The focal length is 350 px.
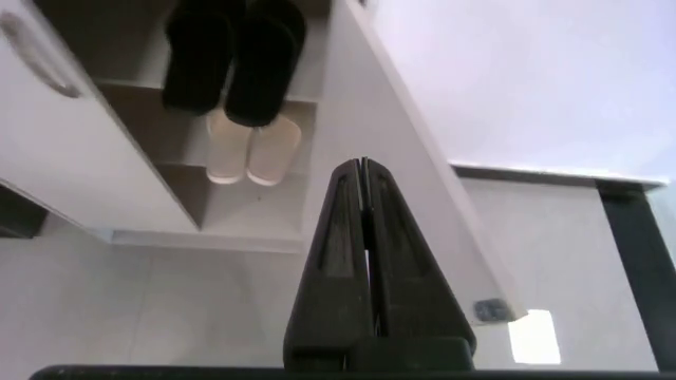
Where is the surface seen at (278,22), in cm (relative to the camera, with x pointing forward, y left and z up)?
(46.4, 7.7, 22.2)

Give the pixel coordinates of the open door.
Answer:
(386, 116)

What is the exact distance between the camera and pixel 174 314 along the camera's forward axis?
2.900ft

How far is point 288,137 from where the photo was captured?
0.67m

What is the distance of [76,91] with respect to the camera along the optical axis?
1.057 ft

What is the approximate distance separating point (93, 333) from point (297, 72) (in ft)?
2.75

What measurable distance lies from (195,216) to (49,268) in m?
0.44

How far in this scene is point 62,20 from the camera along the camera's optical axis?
0.48 metres

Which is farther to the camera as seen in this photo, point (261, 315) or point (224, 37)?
point (261, 315)

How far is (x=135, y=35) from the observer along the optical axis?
48.9cm

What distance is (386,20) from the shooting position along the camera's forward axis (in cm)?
57.2

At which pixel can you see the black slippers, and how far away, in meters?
(261, 74), 0.463 meters

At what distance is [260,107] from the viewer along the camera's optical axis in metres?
0.46

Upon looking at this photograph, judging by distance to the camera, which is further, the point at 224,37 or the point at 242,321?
the point at 242,321

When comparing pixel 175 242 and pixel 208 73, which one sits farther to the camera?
pixel 175 242

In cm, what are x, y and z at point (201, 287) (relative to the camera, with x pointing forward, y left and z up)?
(91.9, 36.0, -26.9)

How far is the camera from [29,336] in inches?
32.70

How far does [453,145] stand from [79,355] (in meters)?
1.06

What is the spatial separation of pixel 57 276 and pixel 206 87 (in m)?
0.80
